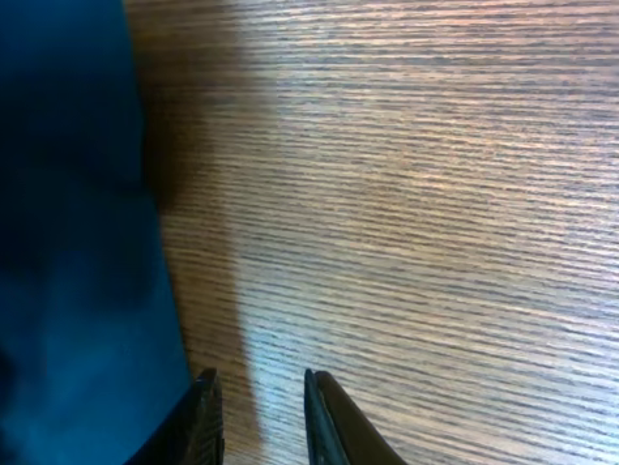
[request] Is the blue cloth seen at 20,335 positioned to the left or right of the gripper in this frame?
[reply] Left.
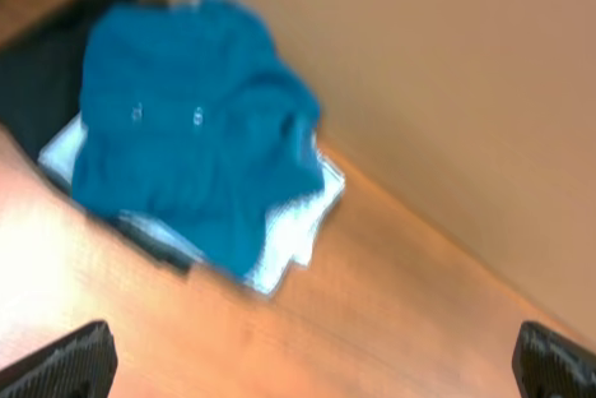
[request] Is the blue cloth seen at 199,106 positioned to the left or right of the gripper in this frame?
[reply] Left.
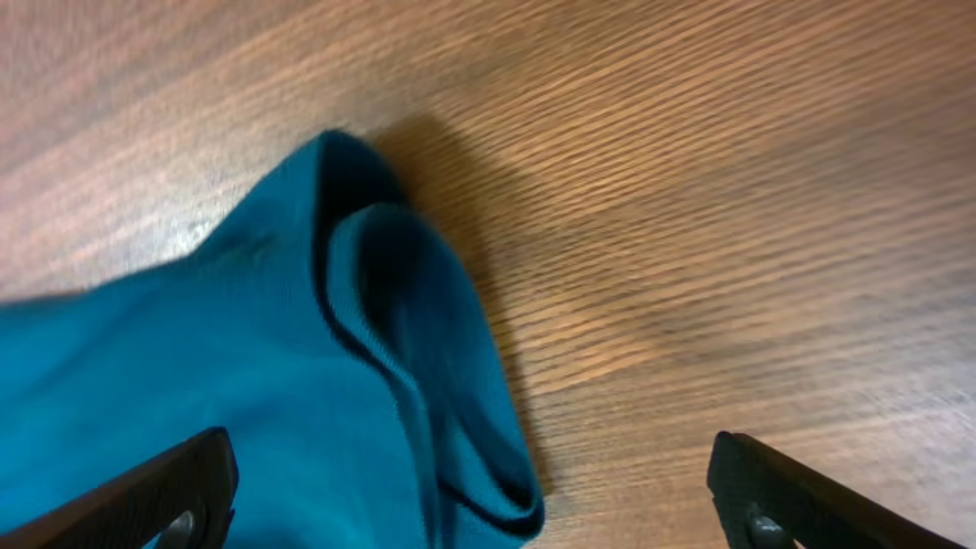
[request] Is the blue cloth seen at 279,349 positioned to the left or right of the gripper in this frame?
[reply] Left.
